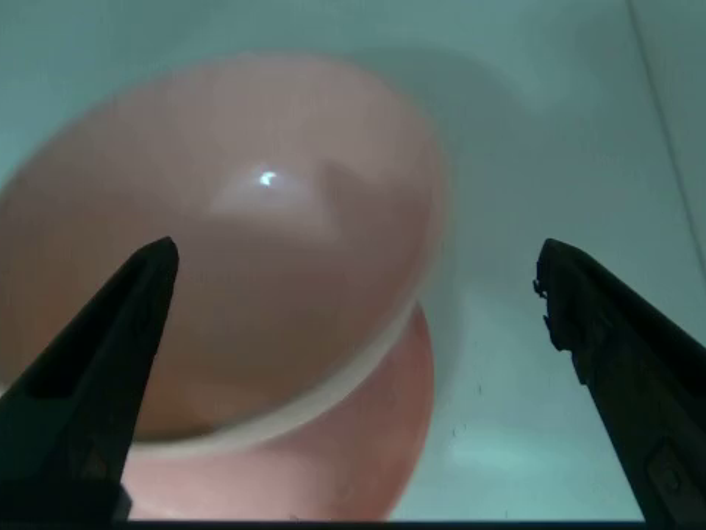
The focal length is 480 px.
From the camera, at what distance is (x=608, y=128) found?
214 millimetres

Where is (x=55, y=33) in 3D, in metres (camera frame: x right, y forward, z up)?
(-0.191, 0.291, 0.149)

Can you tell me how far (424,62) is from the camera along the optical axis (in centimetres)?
24.9

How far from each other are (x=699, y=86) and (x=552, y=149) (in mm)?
69

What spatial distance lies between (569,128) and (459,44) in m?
0.078

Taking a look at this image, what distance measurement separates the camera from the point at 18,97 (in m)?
0.259

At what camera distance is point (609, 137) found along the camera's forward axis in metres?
0.212

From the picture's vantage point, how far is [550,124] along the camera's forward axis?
0.716 ft

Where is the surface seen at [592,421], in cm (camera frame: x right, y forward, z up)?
(7.6, 15.3, -5.0)

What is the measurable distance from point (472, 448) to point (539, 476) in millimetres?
20

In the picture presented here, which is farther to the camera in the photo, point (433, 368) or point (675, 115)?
point (675, 115)

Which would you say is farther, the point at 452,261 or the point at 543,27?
the point at 543,27

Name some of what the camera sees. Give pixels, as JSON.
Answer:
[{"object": "bowl", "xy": [206, 252]}, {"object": "plate", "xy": [361, 440]}]

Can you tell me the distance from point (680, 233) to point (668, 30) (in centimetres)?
11.6

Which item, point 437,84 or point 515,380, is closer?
point 515,380

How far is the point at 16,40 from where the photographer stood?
0.291m

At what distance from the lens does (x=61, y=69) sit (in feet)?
0.886

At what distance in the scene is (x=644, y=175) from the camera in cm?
20.0
